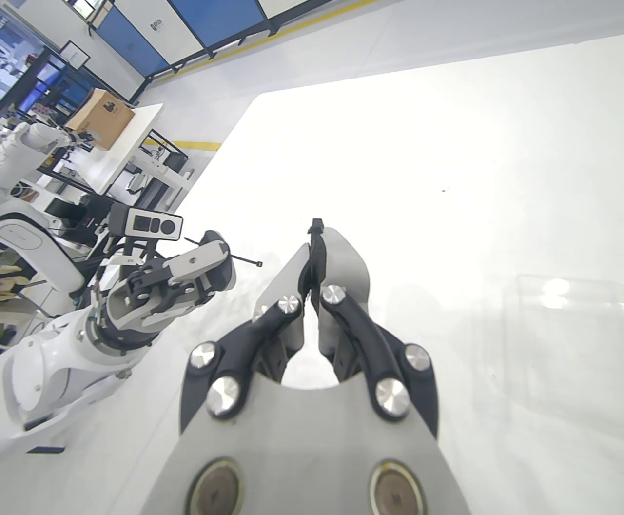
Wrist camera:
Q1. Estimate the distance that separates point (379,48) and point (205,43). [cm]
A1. Straight line: 271.0 centimeters.

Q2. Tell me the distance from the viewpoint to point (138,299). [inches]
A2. The depth is 7.3 inches.

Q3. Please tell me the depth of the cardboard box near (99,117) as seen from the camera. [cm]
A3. The cardboard box near (99,117) sits about 128.5 centimeters away.

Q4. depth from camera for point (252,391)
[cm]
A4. Approximately 6.0 centimeters.

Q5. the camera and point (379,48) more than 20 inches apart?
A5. Yes.

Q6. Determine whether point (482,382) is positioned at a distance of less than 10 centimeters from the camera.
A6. No.

